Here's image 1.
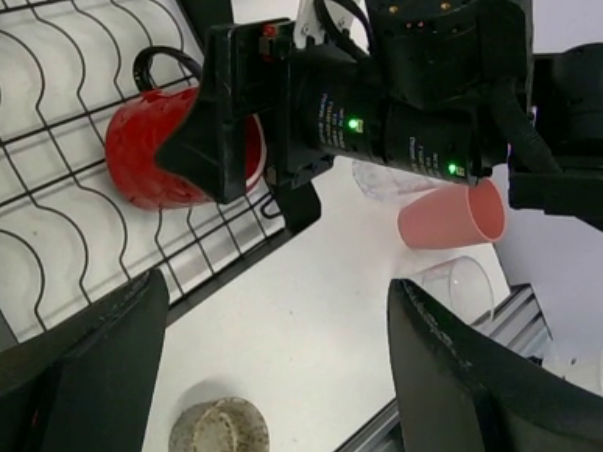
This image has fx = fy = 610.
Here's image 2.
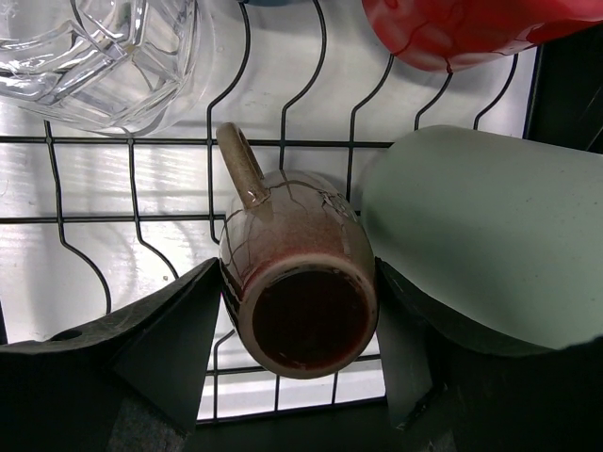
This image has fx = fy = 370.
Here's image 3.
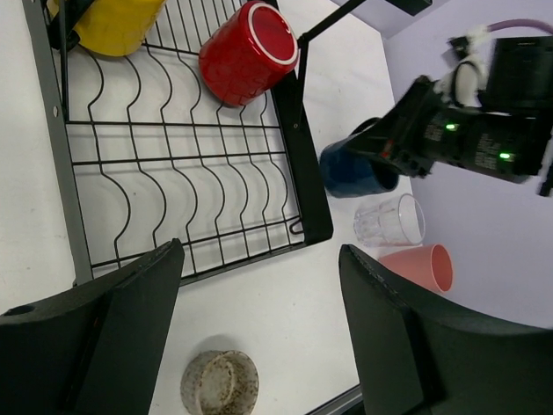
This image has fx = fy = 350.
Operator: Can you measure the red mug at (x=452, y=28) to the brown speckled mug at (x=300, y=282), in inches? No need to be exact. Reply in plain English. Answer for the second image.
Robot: 5 inches or so.
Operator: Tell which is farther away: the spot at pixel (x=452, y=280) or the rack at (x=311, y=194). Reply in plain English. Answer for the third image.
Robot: It would be the spot at pixel (x=452, y=280).
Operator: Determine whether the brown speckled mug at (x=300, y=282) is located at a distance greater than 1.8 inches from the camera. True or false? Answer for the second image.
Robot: true
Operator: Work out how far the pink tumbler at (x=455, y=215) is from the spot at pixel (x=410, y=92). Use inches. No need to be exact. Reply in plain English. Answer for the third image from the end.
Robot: Just about 16 inches.
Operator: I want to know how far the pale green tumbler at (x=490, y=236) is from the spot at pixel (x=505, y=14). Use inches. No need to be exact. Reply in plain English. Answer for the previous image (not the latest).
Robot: I'd say 3 inches.
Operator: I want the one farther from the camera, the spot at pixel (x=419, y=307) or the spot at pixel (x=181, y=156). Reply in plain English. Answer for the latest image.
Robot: It would be the spot at pixel (x=181, y=156).
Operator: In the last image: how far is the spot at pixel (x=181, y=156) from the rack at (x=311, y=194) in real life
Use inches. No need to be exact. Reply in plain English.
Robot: They're about 7 inches apart.
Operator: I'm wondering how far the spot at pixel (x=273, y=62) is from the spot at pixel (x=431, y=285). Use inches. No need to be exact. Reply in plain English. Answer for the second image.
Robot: approx 5 inches
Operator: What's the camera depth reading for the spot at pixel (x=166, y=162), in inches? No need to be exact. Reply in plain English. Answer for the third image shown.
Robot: Somewhere near 15 inches.
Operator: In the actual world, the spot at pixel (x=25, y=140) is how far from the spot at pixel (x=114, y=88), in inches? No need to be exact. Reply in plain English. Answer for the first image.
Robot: That's roughly 4 inches.
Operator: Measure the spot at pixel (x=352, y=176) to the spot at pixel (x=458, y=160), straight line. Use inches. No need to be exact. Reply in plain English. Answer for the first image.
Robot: approx 15 inches
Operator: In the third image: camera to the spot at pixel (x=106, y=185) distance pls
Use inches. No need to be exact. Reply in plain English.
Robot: Roughly 13 inches from the viewpoint.
